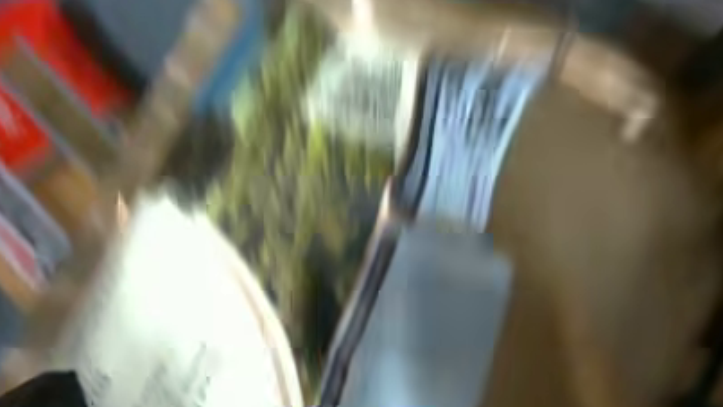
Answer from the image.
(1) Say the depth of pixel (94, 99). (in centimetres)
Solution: About 26.5 centimetres
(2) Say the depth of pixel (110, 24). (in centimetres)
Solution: About 28.2 centimetres
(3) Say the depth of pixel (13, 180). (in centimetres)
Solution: About 24.7 centimetres
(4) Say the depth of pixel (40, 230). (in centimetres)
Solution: About 24.1 centimetres
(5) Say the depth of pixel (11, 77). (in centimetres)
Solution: About 25.9 centimetres
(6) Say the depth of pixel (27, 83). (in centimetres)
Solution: About 25.9 centimetres
